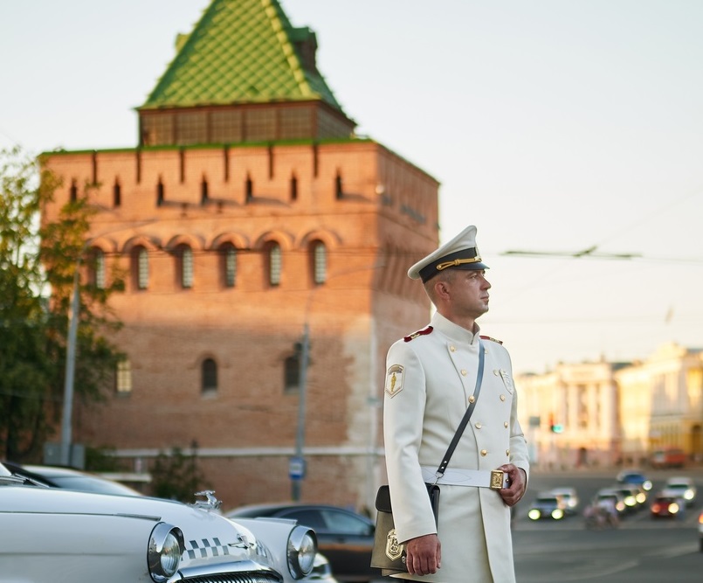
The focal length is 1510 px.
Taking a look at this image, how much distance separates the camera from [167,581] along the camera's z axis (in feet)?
17.8

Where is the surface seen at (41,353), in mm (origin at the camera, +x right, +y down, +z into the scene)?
(-8840, 1768, 43188)

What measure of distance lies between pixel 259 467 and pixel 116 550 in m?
48.6

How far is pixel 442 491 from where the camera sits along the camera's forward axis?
5375 mm

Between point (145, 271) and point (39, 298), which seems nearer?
point (39, 298)

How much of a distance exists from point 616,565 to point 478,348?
26.2 m

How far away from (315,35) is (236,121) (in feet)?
18.7

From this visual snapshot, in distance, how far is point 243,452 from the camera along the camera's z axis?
54031mm

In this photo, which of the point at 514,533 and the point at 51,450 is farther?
the point at 514,533

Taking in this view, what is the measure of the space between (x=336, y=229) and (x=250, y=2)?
12.9 metres

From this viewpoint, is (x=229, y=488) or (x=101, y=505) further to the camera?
(x=229, y=488)

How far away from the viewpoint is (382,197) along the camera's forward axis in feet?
181

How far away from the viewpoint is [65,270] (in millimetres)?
44250

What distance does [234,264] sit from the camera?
184 feet

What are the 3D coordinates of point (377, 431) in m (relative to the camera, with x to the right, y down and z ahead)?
(0.94, 5.04, 54.59)

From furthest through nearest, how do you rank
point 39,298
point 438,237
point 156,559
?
point 438,237 → point 39,298 → point 156,559

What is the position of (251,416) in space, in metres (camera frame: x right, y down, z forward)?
(-3.57, 4.48, 54.28)

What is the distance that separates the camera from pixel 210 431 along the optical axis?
54688 millimetres

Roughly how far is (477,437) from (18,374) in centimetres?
3736

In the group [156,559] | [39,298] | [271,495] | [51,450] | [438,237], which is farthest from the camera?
[438,237]

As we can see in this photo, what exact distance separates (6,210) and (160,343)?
43.2 ft

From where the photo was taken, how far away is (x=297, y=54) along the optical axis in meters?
60.2

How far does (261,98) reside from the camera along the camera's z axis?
58812 mm
